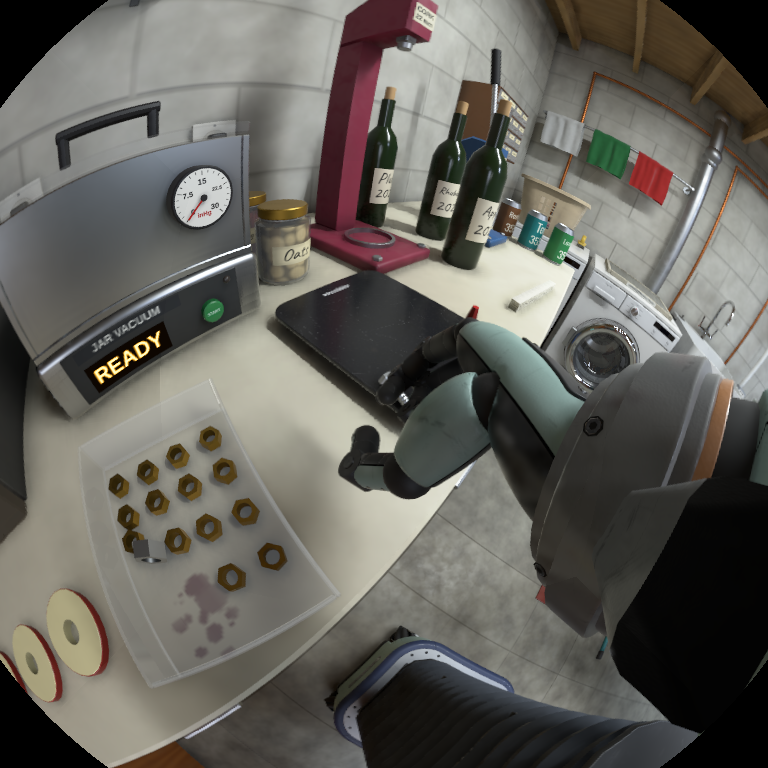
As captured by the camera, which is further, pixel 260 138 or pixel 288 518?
pixel 260 138

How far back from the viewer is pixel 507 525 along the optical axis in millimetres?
1032

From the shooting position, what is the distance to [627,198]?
1037mm

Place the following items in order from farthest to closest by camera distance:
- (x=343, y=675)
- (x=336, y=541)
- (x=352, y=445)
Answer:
(x=343, y=675), (x=336, y=541), (x=352, y=445)

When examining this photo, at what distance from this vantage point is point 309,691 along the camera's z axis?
1.673ft

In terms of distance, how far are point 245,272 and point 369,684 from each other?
0.91 metres

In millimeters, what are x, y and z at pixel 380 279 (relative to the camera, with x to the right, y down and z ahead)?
(-5, -139, 361)

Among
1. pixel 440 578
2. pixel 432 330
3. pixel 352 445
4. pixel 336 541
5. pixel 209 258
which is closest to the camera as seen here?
pixel 352 445

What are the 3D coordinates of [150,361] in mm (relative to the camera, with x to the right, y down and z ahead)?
(-233, -22, 217)

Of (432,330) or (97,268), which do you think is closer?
(97,268)

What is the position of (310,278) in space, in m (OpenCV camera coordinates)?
(-0.103, -0.149, 0.373)

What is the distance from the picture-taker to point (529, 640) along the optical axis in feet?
2.24

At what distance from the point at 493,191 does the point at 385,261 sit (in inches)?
8.75

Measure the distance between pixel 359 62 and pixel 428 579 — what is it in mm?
1364

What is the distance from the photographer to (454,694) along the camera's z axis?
267 mm

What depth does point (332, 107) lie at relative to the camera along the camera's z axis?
30.5cm

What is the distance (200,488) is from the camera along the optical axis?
0.530 feet

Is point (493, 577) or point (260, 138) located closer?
point (260, 138)

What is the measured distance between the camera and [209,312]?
24.2 cm

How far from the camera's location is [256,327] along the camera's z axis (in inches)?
11.34

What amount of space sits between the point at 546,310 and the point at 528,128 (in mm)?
1734

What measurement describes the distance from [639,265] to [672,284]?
0.28m

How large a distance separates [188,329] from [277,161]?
18.37 inches
